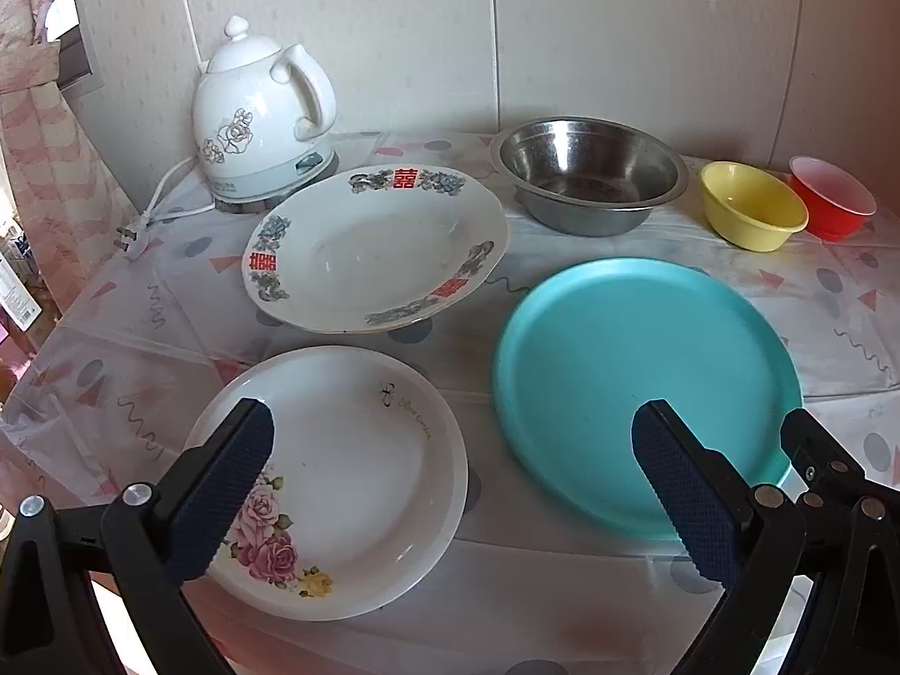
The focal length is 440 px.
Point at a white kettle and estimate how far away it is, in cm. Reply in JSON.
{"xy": [264, 105], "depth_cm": 36.0}
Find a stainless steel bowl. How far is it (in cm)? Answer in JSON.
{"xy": [594, 178], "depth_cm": 41.6}
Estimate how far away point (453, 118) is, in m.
0.51
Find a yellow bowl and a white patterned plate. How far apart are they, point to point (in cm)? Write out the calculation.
Yellow bowl: pixel (735, 194), depth ~ 36.0 cm
White patterned plate: pixel (370, 248), depth ~ 35.2 cm
Difference across the image ~ 35.4 cm
Depth difference = 36.0 - 35.2 = 0.8 cm
Straight-line distance = sqrt(difference across the image**2 + depth difference**2) = sqrt(35.4**2 + 0.8**2) = 35.4 cm
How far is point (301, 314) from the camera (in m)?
0.27
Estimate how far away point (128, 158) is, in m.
0.58
